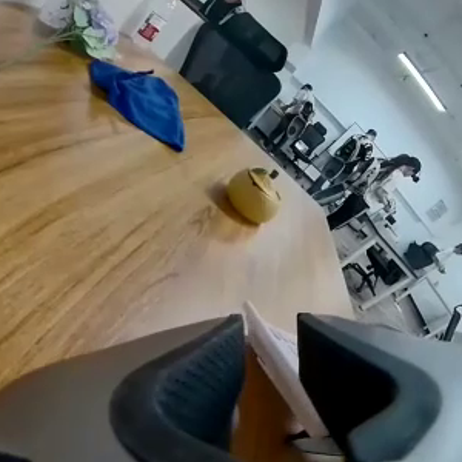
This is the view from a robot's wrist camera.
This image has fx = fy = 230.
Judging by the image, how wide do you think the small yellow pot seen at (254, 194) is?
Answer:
roughly 8.4 cm
